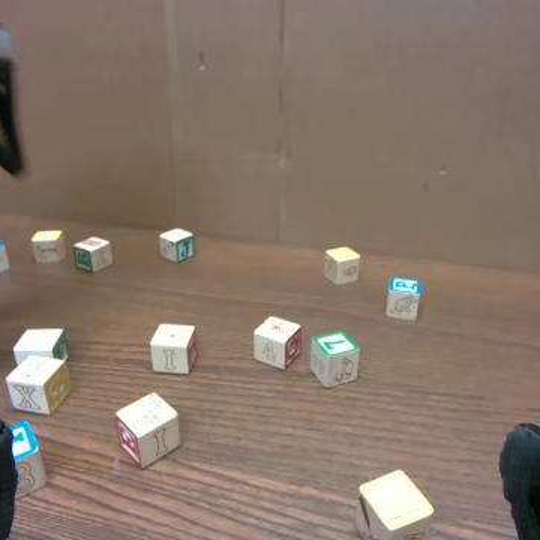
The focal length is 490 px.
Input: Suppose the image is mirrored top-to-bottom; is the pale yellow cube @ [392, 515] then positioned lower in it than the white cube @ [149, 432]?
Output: no
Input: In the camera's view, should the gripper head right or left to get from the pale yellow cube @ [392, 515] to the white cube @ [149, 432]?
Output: left
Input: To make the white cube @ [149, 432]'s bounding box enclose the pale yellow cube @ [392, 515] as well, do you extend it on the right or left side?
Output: right
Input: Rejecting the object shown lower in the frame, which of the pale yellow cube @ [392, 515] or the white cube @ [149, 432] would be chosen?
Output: the white cube
